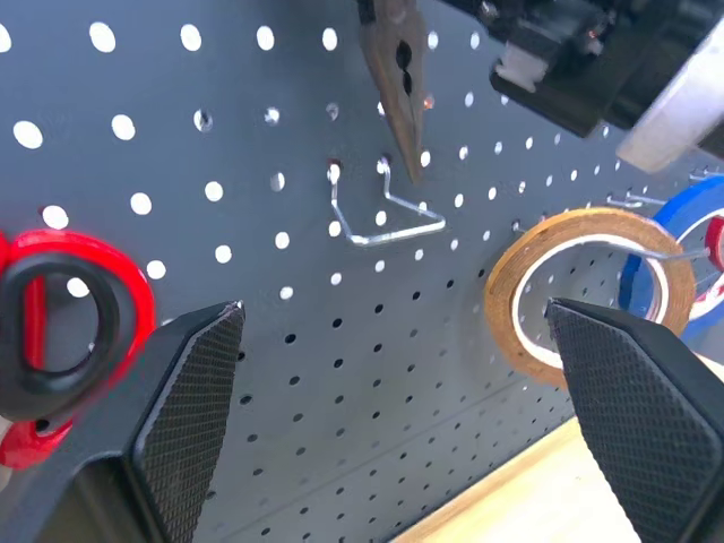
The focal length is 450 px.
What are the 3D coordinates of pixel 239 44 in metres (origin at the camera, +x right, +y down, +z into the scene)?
(-0.039, -0.073, 0.140)

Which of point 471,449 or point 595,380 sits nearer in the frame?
point 595,380

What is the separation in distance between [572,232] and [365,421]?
5.95 inches

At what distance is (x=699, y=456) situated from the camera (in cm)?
5.9

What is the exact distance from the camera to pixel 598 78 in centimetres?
9.3

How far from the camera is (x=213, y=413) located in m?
0.082

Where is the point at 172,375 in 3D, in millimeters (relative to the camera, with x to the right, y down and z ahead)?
(-29, 16, 68)

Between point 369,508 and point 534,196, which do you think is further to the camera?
point 369,508

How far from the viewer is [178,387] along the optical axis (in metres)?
0.068

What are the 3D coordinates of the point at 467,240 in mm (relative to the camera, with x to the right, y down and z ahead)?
(55, -18, 235)

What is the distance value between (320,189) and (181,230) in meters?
0.055

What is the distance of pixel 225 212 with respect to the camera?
0.521 ft

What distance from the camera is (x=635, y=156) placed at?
3.90 inches

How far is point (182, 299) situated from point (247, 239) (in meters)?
0.032

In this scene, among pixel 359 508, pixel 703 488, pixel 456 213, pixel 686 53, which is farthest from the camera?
pixel 359 508

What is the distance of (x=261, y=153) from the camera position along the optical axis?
0.158 meters

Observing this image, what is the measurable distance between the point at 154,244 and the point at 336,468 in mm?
173

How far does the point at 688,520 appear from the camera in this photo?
0.203 ft

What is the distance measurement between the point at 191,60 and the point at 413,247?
0.123m

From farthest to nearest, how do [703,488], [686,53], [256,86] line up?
1. [256,86]
2. [686,53]
3. [703,488]

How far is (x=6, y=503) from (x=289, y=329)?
113 mm

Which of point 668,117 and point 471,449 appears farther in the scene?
point 471,449

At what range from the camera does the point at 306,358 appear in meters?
0.208
